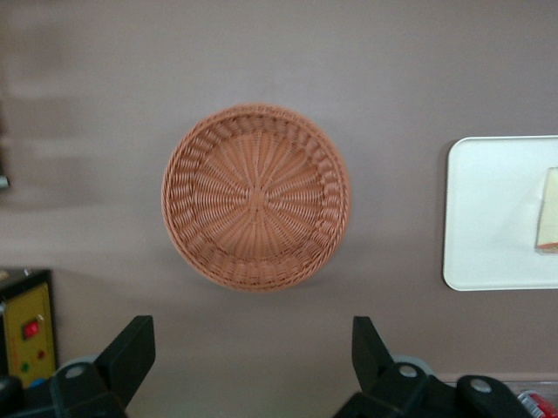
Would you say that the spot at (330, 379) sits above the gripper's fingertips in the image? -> No
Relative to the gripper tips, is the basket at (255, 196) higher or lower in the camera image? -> Higher
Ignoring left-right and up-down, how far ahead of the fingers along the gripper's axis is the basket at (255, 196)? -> About 16.1 inches
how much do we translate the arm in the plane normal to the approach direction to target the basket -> 1.1 inches to the left, 0.5 inches up
